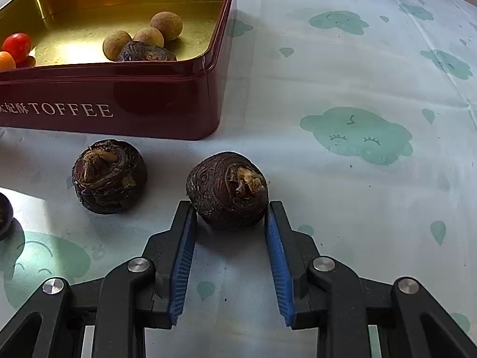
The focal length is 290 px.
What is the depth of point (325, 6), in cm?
27.1
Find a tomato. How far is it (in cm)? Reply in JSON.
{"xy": [17, 44], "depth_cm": 20.0}
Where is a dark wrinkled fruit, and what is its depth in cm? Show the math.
Position in the image: (225, 188)
Edges: (204, 159), (253, 224)
Size in the image = √((253 − 204)² + (224 − 159)²) = 81 px
Real size ≈ 3.3 cm
Distance from the camera = focal length × real size ÷ size in the image = 290 × 3.3 ÷ 81 = 11.8 cm
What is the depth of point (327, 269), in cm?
7.3
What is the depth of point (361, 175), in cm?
14.2
